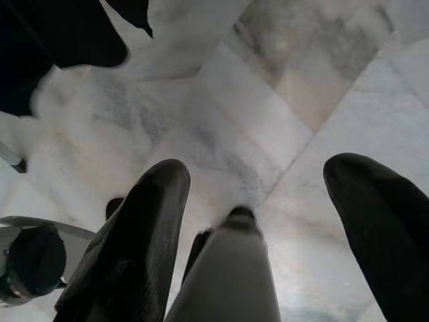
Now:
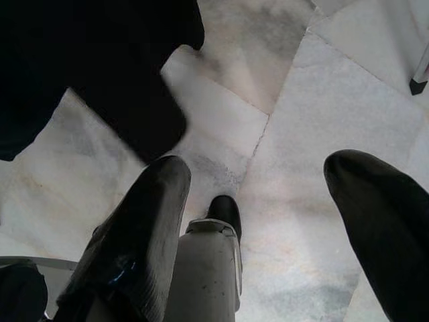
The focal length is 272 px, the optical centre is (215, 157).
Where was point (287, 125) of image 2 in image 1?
[331, 147]
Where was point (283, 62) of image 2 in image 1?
[344, 82]
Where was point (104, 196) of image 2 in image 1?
[130, 171]
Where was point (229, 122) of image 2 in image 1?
[272, 129]
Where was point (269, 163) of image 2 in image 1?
[301, 180]
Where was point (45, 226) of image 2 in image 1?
[68, 185]
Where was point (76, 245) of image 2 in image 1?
[92, 210]
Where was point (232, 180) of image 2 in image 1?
[259, 188]
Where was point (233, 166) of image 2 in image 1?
[265, 174]
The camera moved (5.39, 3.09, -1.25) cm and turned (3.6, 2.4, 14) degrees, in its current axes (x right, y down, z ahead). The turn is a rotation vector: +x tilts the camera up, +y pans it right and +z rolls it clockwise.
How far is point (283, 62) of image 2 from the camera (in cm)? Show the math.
Same point in image 1: (344, 82)
Lens distortion: small
Without the rotation = (344, 82) rotated by (-3.6, -2.4, -14) degrees = (309, 75)
Parallax in x = 309 - 283 = 26 px
Pixels from centre = 309 - 215 = 94 px
Depth = (focal length * move right - pixels from centre * move ahead) / parallax = (272 * 5.39 - 94 * (-1.25)) / 26 = (1466.08 - (-117.5)) / 26 = 1583.58 / 26 = 60.9 cm
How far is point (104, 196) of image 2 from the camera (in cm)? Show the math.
Same point in image 1: (130, 171)
Lens distortion: small
Without the rotation = (130, 171) rotated by (-3.6, -2.4, -14) degrees = (125, 210)
Parallax in x = 125 - 104 = 21 px
Pixels from centre = 125 - 215 = -90 px
Depth = (focal length * move right - pixels from centre * move ahead) / parallax = (272 * 5.39 - (-90) * (-1.25)) / 21 = (1466.08 - 112.5) / 21 = 1353.58 / 21 = 64.5 cm
